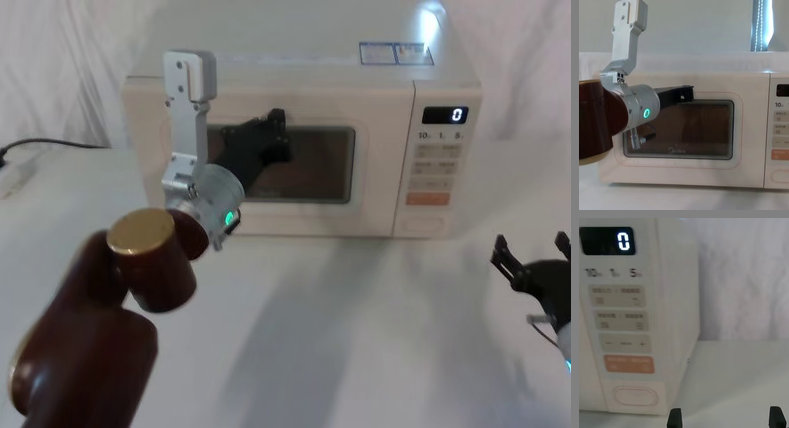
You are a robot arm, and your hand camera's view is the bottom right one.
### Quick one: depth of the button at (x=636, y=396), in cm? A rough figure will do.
27

